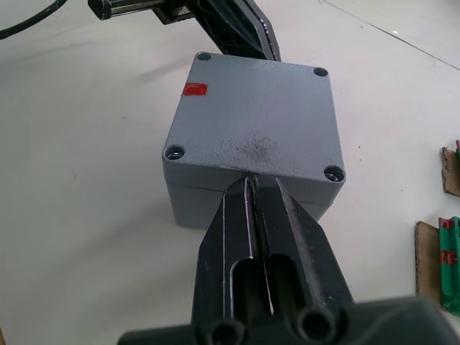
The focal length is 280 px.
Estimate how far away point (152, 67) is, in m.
0.199
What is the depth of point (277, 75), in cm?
13.4
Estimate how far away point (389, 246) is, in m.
0.154
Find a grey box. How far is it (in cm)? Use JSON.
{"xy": [254, 116], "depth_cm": 11.8}
